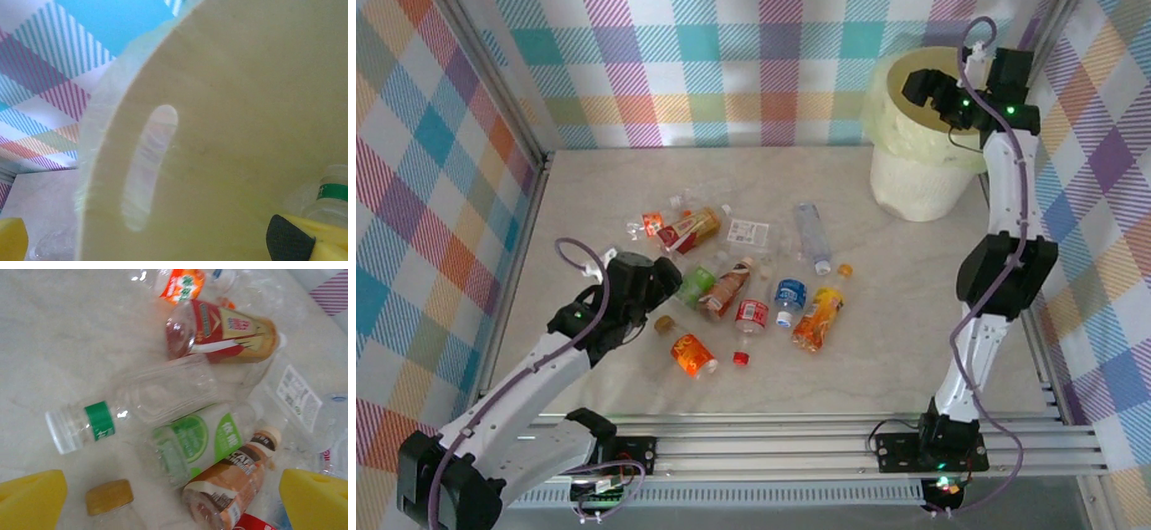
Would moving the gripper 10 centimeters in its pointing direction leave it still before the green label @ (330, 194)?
yes
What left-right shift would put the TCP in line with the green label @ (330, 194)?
21.2 centimeters to the right
